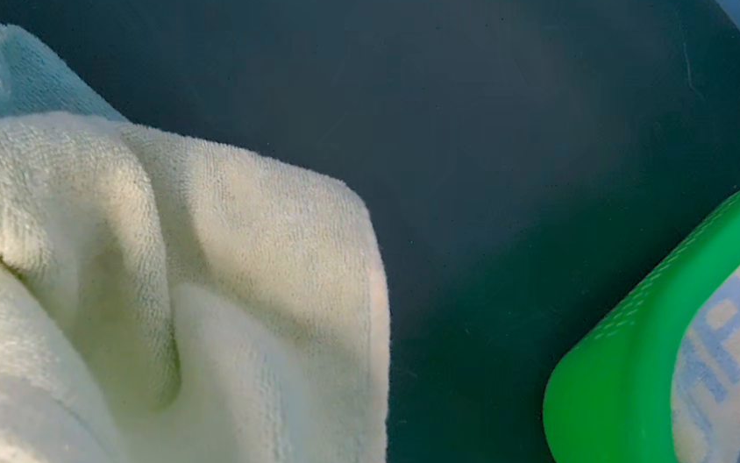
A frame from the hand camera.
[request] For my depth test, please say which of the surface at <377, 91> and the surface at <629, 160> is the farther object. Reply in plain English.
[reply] Of the surface at <377, 91> and the surface at <629, 160>, the one farther from the camera is the surface at <629, 160>.
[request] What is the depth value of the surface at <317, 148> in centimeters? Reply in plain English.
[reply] Measured from the camera, the surface at <317, 148> is 28.5 cm away.
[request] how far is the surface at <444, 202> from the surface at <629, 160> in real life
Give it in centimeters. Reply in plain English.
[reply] Going straight from the surface at <629, 160> to the surface at <444, 202> covers 11.7 cm.
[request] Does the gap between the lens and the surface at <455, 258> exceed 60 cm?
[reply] no
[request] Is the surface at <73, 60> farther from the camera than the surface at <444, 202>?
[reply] no
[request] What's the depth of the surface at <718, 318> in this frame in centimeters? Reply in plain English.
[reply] The scene depth at the surface at <718, 318> is 31.9 cm.
